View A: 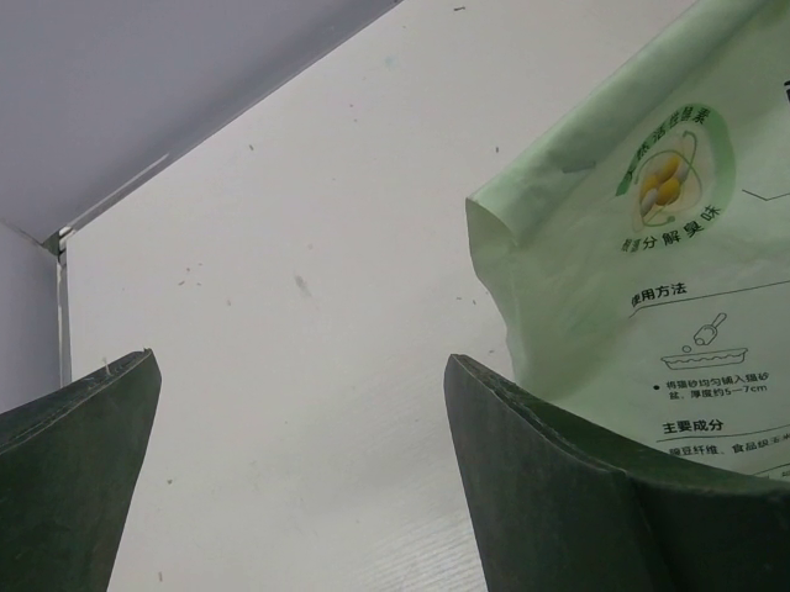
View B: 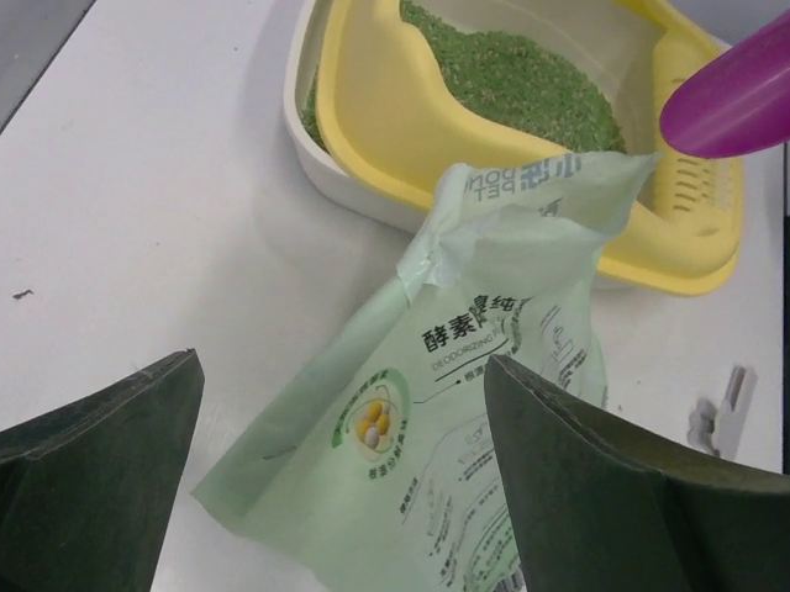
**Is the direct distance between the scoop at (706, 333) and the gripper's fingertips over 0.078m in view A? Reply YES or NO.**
YES

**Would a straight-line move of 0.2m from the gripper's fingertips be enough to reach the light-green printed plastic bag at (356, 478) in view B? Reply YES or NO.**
YES

